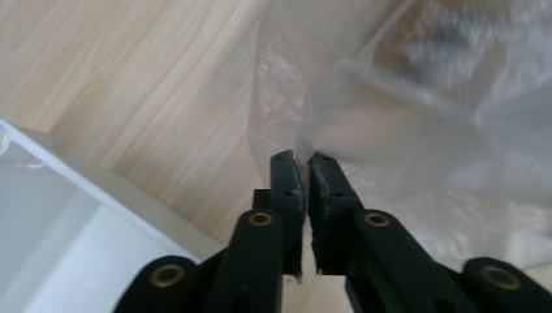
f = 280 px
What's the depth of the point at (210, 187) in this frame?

Approximately 21 cm

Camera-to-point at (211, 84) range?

Approximately 22 cm

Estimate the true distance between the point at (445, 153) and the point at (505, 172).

Approximately 4 cm

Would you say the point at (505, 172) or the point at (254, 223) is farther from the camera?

The point at (505, 172)

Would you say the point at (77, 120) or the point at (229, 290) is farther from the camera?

The point at (77, 120)

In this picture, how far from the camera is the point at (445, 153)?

Approximately 20 cm

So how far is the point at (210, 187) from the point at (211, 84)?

Approximately 8 cm

